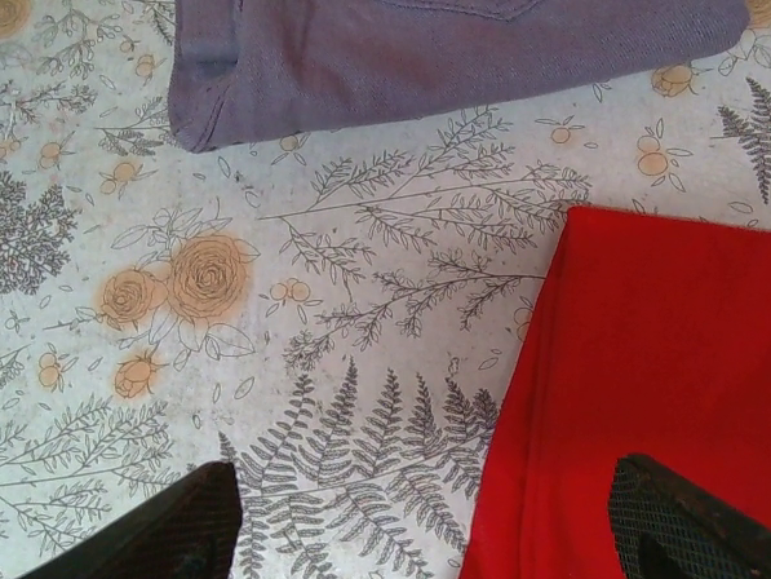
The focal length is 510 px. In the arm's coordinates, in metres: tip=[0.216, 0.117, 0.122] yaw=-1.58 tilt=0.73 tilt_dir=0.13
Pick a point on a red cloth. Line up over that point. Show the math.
Red cloth: pixel (676, 348)
Where the gripper would land: (459, 462)
Error right in the image ~ 0.086 m
Error up in the image ~ 0.041 m
Image right, in the arm's axes = (cos(yaw), sin(yaw)) = (cos(-1.58), sin(-1.58)) = (-0.009, -1.000)
Image up, in the arm's axes = (-sin(yaw), cos(yaw)) = (1.000, -0.009)
Move = error right * image right + error up * image up = 0.086 * (-0.009, -1.000) + 0.041 * (1.000, -0.009) = (0.040, -0.086) m
Target = tip + move = (0.216, 0.117) + (0.040, -0.086) = (0.256, 0.031) m
Length of the move = sqrt(0.040**2 + (-0.086)**2) = 0.095 m
Lined up already (within 0.02 m)? 0.095 >= 0.02, so no
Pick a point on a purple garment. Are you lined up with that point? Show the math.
Purple garment: pixel (267, 70)
Where the gripper would land: (459, 462)
Error right in the image ~ -0.072 m
Error up in the image ~ 0.162 m
Image right, in the arm's axes = (cos(yaw), sin(yaw)) = (cos(-1.58), sin(-1.58)) = (-0.009, -1.000)
Image up, in the arm's axes = (-sin(yaw), cos(yaw)) = (1.000, -0.009)
Move = error right * image right + error up * image up = -0.072 * (-0.009, -1.000) + 0.162 * (1.000, -0.009) = (0.163, 0.071) m
Target = tip + move = (0.216, 0.117) + (0.163, 0.071) = (0.379, 0.188) m
Length of the move = sqrt(0.163**2 + 0.071**2) = 0.178 m
Lined up (within 0.02 m)? 0.178 >= 0.02, so no
